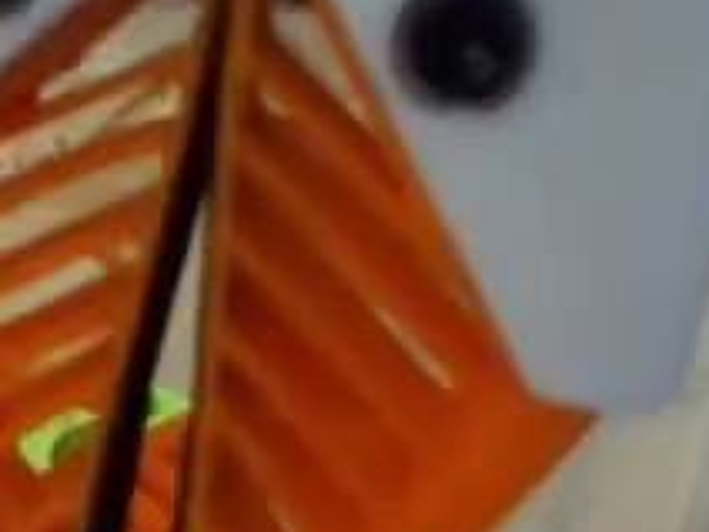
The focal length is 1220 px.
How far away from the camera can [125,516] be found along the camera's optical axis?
0.496 ft

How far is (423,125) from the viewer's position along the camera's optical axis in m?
0.118

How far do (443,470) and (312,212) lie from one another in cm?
3.2

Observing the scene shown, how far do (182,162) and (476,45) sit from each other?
0.031 metres

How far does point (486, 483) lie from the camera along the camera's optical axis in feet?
0.435

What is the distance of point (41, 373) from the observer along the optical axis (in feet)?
0.443

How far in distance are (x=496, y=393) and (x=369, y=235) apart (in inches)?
0.84

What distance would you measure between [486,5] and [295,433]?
0.051m

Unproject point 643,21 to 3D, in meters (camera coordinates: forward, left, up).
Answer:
(0.113, -0.025, 0.021)

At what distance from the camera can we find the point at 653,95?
0.115 m

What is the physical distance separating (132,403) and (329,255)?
0.030m

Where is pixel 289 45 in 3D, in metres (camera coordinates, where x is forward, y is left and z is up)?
(0.122, 0.007, 0.021)

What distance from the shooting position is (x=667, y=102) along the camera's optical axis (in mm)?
115

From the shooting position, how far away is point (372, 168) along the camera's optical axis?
0.124 metres

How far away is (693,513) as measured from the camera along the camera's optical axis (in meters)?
0.434

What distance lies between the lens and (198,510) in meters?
0.139

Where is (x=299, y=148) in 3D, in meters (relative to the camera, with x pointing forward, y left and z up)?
(0.127, 0.006, 0.012)
